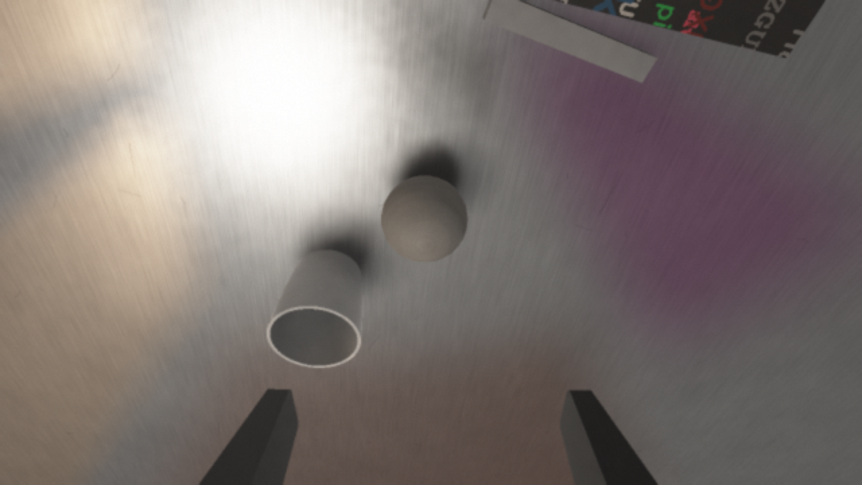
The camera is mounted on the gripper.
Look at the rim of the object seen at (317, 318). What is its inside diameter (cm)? 4.5cm
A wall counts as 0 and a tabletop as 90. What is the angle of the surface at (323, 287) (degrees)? 4 deg
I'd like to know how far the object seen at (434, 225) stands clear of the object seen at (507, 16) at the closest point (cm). 7.0cm
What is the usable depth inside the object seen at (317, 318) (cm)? 4.7cm
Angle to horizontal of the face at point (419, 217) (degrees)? 38 deg
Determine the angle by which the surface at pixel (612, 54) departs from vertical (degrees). 90 deg
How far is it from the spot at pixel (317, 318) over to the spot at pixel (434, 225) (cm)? 11.0cm
